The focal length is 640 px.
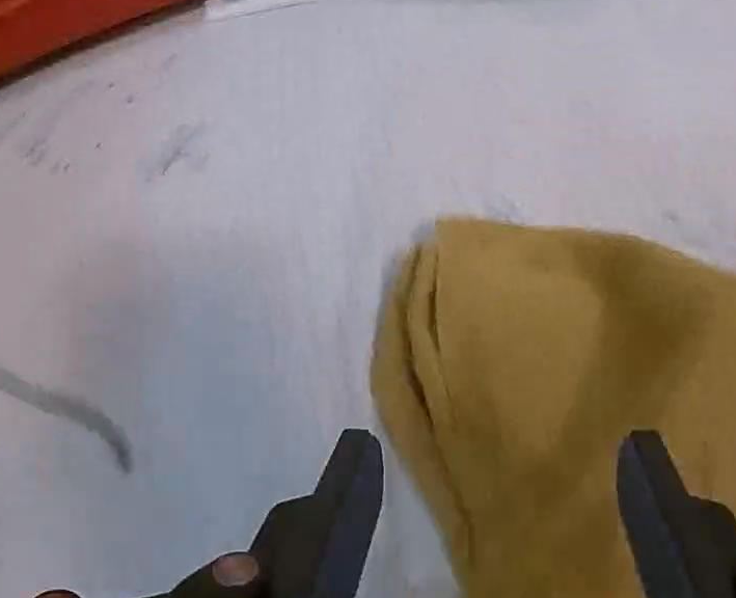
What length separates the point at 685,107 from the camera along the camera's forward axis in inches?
11.27

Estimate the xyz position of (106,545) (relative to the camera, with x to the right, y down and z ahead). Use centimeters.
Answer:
(-9.8, 8.7, 20.8)

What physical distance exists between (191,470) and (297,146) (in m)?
0.144

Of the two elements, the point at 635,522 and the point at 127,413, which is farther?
the point at 127,413

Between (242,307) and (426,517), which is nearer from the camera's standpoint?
(426,517)

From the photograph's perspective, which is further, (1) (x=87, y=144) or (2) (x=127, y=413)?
(1) (x=87, y=144)

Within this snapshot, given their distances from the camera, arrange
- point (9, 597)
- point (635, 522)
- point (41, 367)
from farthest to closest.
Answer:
1. point (41, 367)
2. point (9, 597)
3. point (635, 522)

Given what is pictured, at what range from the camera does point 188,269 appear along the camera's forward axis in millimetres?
255

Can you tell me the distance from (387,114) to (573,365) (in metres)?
0.148

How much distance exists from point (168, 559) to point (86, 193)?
0.164 metres

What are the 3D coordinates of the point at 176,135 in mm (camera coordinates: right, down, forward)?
(-91, -75, 286)

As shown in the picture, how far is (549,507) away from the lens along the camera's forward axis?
18.4cm

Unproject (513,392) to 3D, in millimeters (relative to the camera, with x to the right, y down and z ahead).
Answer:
(46, 30, 200)

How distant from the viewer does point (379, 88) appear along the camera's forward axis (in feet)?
0.963

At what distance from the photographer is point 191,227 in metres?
0.264

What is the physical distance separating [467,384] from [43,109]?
26.1 centimetres

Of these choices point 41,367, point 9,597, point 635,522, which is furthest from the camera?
point 41,367

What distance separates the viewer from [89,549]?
0.681 feet

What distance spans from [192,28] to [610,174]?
0.754 ft

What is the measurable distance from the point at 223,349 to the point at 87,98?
0.164 m

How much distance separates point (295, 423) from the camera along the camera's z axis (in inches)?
8.88

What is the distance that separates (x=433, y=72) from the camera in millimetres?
298

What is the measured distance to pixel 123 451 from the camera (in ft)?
0.734
